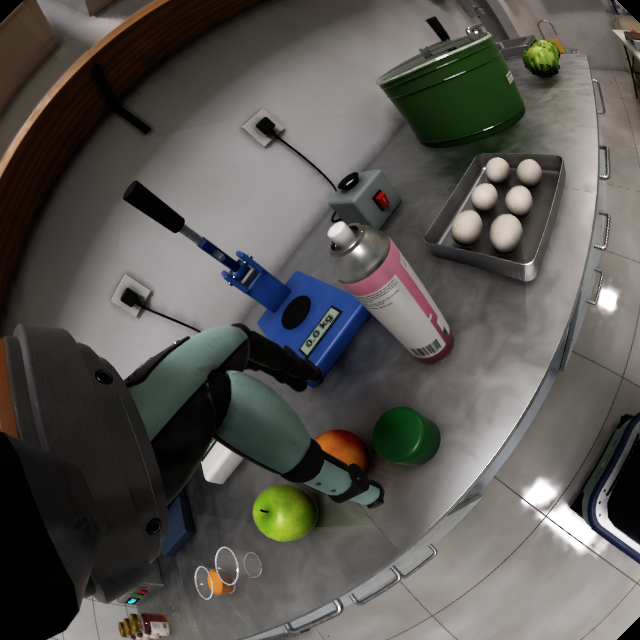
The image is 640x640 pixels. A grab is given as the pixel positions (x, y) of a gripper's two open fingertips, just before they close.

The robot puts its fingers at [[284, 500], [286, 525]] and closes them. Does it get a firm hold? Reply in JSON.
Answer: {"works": false, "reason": "too_narrow"}

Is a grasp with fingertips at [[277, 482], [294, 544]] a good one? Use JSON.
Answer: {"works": true}

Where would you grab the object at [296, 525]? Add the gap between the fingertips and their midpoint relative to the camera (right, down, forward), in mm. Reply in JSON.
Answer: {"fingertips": [[285, 478], [285, 547]], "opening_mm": 90, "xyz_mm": [-40, 226, 248]}

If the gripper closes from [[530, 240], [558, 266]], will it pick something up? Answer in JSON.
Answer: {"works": true}

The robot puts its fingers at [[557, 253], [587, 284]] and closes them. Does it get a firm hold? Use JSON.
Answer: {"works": false, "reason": "misses"}

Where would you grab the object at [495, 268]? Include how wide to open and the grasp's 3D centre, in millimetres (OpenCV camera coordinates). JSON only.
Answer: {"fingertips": [[534, 245], [552, 266]], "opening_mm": 42, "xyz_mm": [267, -77, 228]}

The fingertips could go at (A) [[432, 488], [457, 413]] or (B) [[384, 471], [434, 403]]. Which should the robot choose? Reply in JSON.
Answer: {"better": "B", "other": "slips"}

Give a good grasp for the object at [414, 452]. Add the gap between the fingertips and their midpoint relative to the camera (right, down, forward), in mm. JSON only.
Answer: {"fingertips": [[395, 472], [423, 404]], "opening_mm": 75, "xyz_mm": [90, 119, 235]}

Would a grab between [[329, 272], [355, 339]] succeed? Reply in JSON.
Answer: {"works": false, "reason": "slips"}

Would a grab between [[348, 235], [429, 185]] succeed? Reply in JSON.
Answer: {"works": false, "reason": "misses"}

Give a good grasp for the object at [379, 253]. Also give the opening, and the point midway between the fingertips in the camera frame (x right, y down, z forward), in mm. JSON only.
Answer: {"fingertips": [[334, 290], [385, 223]], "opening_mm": 70, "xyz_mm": [32, -50, 198]}

